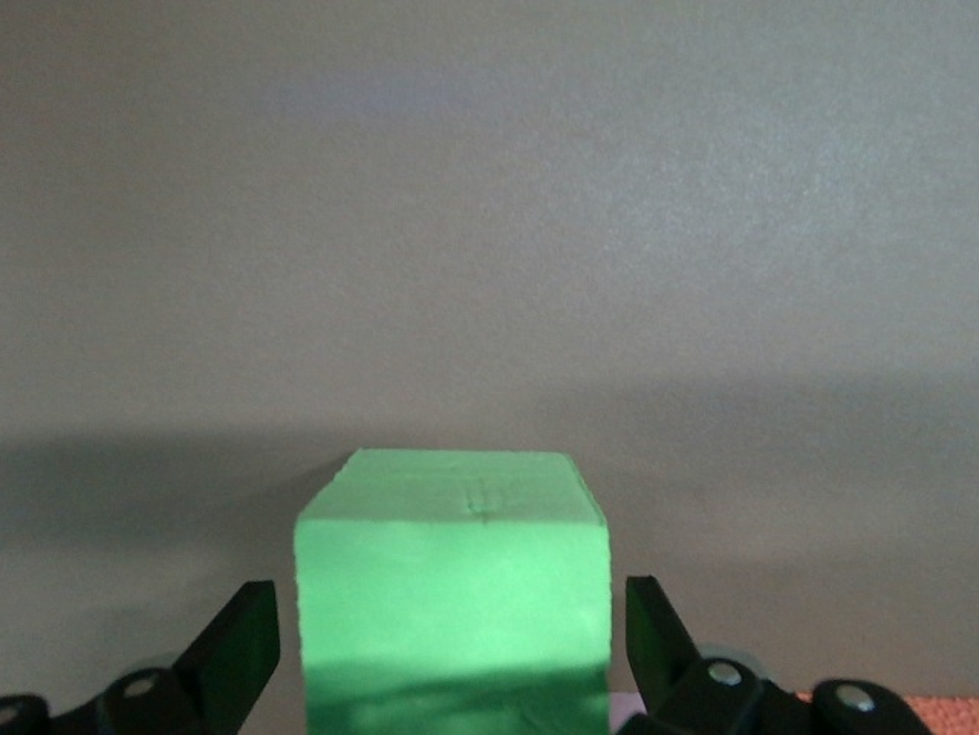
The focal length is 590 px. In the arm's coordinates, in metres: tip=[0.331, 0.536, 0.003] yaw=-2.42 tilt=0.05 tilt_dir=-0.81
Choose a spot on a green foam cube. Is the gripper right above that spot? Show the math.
Green foam cube: at (452, 591)
Where the gripper would land: (453, 585)
Error right in the picture ~ 0.004 m
Error up in the picture ~ 0.024 m
Picture right, in the arm's axes = (cos(yaw), sin(yaw)) = (cos(-2.42), sin(-2.42)) = (-0.751, -0.661)
Picture up, in the arm's axes = (-sin(yaw), cos(yaw)) = (0.661, -0.751)
Move = error right * picture right + error up * picture up = 0.004 * (-0.751, -0.661) + 0.024 * (0.661, -0.751) = (0.013, -0.021) m
Target = tip + move = (0.331, 0.536) + (0.013, -0.021) = (0.344, 0.515) m
Distance to move = sqrt(0.013**2 + (-0.021)**2) = 0.025 m
Lined up (within 0.02 m)? 0.025 >= 0.02, so no
